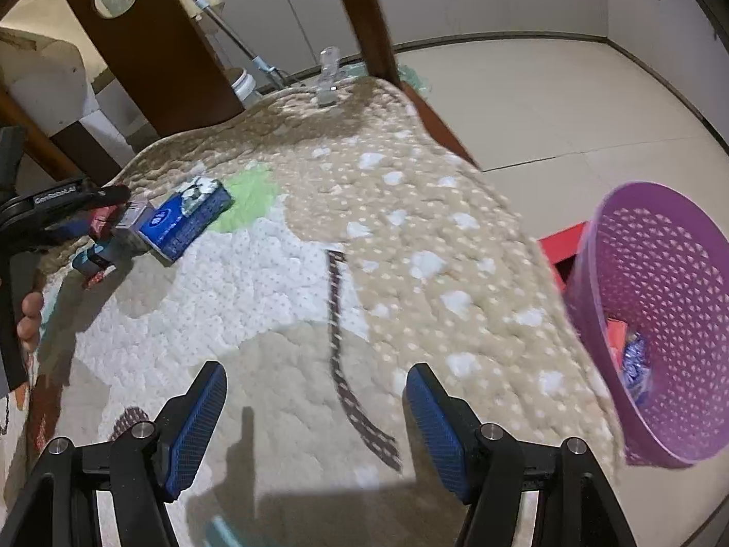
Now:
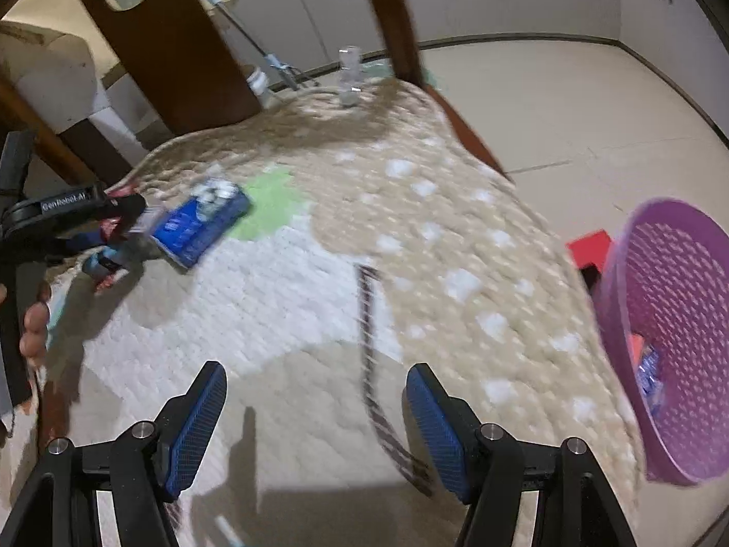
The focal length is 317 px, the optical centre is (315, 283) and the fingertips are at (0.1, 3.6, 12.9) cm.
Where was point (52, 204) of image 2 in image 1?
[44, 198]
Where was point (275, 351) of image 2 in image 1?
[251, 333]
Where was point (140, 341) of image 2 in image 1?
[128, 331]
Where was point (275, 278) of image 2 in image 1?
[253, 267]
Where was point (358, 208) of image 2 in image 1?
[332, 199]
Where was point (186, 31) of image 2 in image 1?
[172, 36]
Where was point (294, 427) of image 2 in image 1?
[268, 404]
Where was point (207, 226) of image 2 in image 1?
[190, 220]
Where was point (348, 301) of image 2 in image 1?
[318, 285]
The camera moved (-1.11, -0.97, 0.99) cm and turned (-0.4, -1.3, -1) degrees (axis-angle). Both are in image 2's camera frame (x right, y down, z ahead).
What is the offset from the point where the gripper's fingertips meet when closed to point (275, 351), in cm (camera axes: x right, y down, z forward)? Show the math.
Match in image 1: (251, 333)
Lens distortion: small
Corrected for the turn = (251, 333) rotated by (0.4, 1.3, 1) degrees = (258, 329)
Shift in y = 329 − 351 = -22 px
Pixels from centre = 329 − 283 = 46 px
Depth = (focal length × move down − pixels from centre × move ahead) ÷ shift = (317 × (-0.97) − 46 × 0.99) ÷ (-22) = (-307.49 − 45.54) ÷ (-22) = -353.03 ÷ (-22) = 16.0 cm
Right of the camera = (x − centre x) × depth ÷ focal length = (275 − 315) × 16.0 ÷ 317 = -2.0 cm
Down from the camera = (y − centre y) × depth ÷ focal length = (351 − 283) × 16.0 ÷ 317 = 3.4 cm
From the fingertips = (right, down, depth) − fingertips = (-2.0, 3.4, 16.0) − (0.1, 3.6, 12.9) = (-2.1, -0.2, 3.1) cm
Between the fingers? no
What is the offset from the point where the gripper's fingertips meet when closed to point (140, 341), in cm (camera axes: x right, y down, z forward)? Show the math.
Match in image 1: (128, 331)
Lens distortion: large, but it mostly cancels out here
Corrected for the turn = (128, 331) rotated by (0.4, 1.3, 1) degrees = (137, 325)
Shift in y = 325 − 341 = -16 px
Pixels from centre = 325 − 283 = 42 px
Depth = (focal length × move down − pixels from centre × move ahead) ÷ shift = (317 × (-0.97) − 42 × 0.99) ÷ (-16) = (-307.49 − 41.58) ÷ (-16) = -349.07 ÷ (-16) = 21.8 cm
Right of the camera ≈ -13.6 cm
Down from the camera ≈ 4.6 cm
From the fingertips = (right, down, depth) − fingertips = (-13.6, 4.6, 21.8) − (0.1, 3.6, 12.9) = (-13.7, 1.0, 8.9) cm
Between the fingers? no
